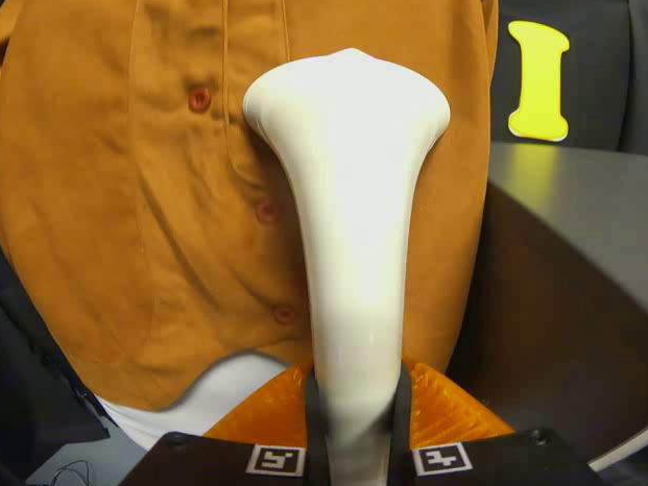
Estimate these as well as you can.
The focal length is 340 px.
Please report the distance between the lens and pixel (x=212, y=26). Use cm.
14.6 centimetres.
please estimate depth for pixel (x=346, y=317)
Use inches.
4.5 inches.
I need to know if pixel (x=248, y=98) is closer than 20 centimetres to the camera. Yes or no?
Yes.
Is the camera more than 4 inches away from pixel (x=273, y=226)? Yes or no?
Yes.
